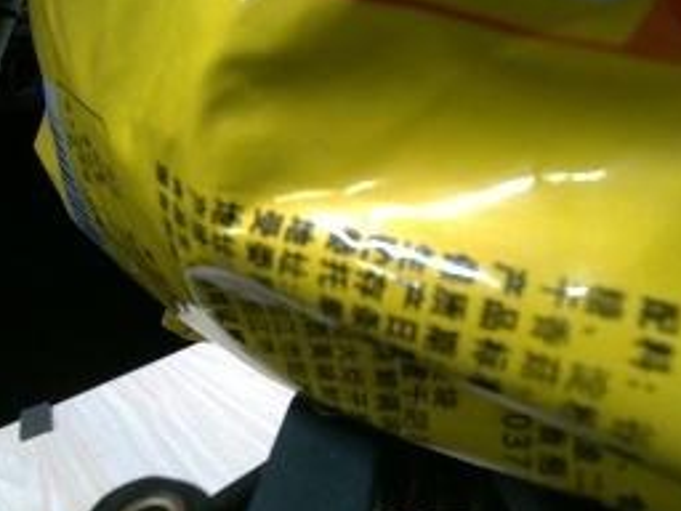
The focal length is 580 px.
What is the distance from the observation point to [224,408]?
396 mm

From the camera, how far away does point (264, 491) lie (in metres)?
0.063

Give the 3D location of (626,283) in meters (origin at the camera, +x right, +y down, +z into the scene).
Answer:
(0.024, 0.002, 0.048)

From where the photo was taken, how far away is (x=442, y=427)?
0.062 m

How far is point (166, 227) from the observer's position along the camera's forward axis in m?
0.065

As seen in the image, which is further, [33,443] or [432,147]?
[33,443]

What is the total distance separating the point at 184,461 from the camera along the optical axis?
0.347 meters

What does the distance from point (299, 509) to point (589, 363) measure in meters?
0.033

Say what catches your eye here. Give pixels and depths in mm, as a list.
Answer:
- bag (469,147): 55 mm

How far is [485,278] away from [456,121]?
15 millimetres

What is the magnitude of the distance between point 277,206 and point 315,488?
3.1 centimetres

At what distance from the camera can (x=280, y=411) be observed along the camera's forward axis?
0.382 m

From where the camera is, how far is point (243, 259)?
0.059 m

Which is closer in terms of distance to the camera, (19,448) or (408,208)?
(408,208)

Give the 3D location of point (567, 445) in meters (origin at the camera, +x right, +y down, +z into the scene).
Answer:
(0.022, 0.018, 0.055)

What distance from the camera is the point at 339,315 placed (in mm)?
56

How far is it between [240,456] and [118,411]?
13.0cm
